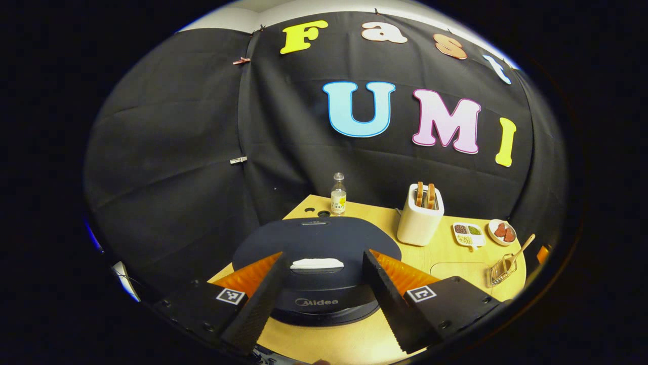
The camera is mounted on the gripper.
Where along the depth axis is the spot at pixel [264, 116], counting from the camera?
79.3 centimetres
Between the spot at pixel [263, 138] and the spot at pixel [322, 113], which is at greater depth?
The spot at pixel [263, 138]
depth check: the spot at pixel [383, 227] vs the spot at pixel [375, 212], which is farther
The spot at pixel [375, 212]
